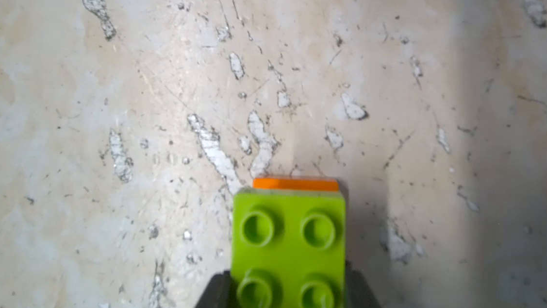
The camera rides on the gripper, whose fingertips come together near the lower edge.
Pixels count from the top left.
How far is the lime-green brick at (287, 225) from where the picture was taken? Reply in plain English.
Looks like 8.4 centimetres.
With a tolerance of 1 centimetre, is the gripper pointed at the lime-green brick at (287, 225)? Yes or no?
No
